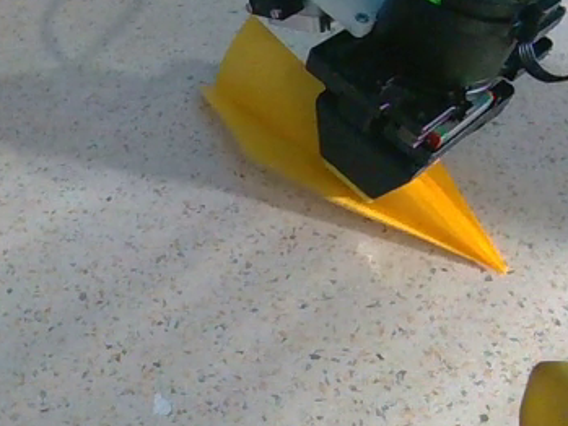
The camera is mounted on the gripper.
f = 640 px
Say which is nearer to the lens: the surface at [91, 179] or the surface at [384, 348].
surface at [384, 348]
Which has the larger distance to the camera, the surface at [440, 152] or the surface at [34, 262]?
surface at [34, 262]
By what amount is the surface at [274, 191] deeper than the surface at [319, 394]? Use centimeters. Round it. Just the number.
7
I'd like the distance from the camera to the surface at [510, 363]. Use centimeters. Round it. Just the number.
31
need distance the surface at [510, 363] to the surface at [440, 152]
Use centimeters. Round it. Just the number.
10
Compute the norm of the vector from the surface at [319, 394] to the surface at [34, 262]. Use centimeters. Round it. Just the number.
16
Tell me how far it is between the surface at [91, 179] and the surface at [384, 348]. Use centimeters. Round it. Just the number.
19
